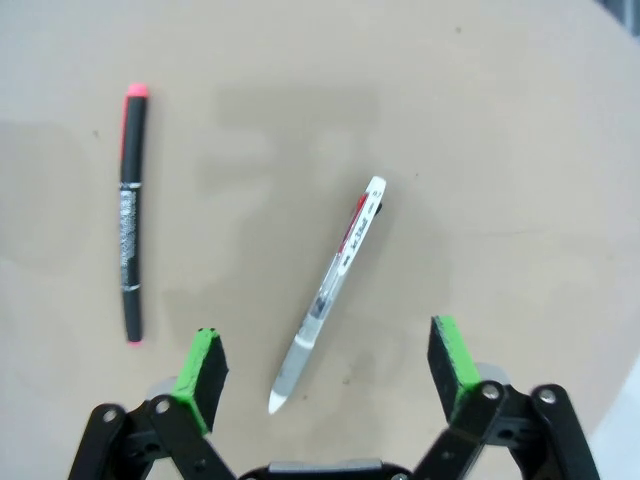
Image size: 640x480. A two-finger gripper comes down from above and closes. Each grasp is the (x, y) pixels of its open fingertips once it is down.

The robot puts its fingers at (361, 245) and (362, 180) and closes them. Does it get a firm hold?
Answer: No

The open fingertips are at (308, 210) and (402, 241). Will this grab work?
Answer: Yes

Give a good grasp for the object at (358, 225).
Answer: [[328, 223], [376, 244]]

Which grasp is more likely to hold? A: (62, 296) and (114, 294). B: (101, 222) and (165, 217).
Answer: B

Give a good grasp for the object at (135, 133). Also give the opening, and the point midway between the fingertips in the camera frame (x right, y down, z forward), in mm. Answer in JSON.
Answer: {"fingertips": [[105, 219], [160, 223]], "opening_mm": 31, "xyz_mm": [-94, -13, 164]}

